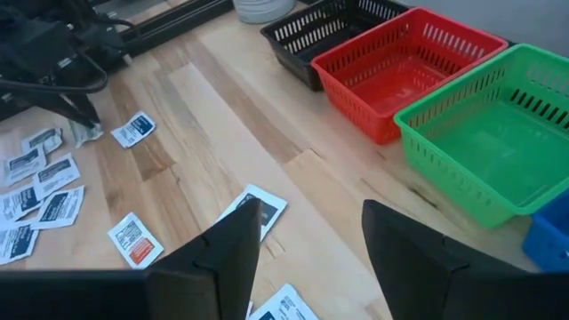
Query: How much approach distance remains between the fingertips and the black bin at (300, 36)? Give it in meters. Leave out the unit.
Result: 0.34
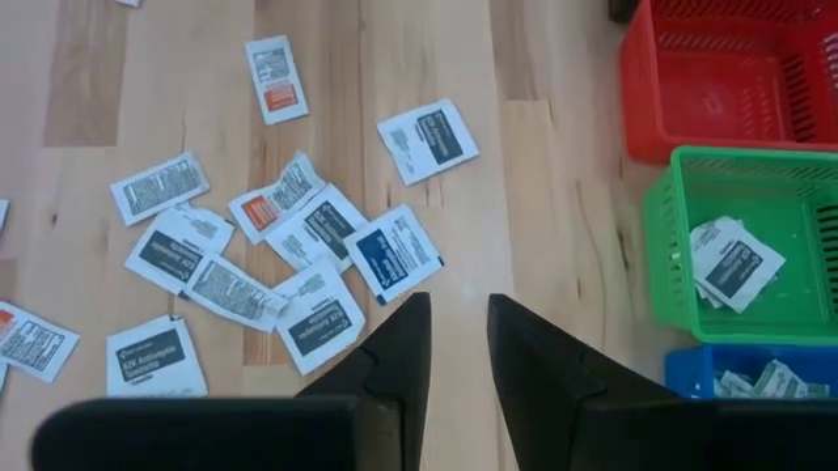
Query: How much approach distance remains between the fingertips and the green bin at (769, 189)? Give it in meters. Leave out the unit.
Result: 0.19
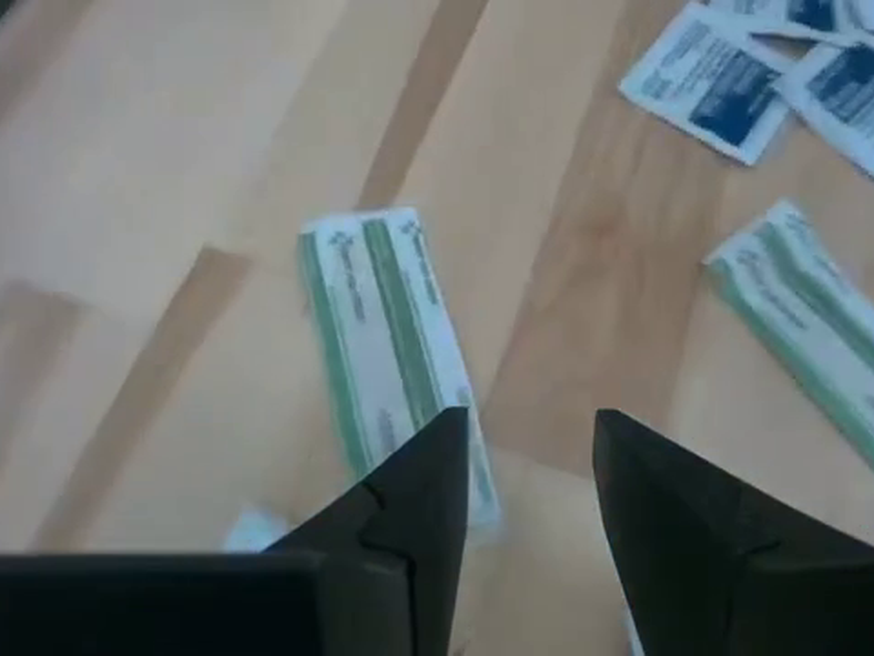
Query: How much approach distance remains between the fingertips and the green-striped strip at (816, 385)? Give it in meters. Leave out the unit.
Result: 0.04
